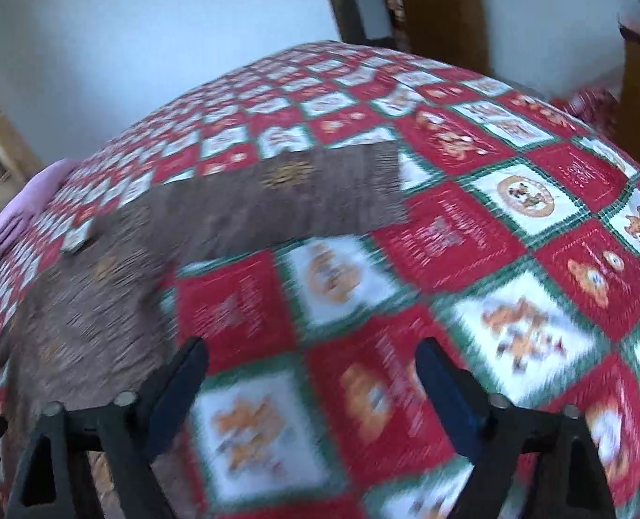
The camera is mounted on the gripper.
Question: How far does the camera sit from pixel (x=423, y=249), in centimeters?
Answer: I'd say 20.3 cm.

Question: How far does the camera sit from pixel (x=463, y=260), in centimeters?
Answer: I'd say 18.8 cm.

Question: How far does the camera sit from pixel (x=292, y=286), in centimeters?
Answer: I'd say 21.5 cm.

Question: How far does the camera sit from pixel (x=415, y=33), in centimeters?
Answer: I'd say 198.7 cm.

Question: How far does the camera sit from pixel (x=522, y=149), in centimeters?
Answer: I'd say 24.3 cm.

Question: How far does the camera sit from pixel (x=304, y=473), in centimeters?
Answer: I'd say 13.2 cm.

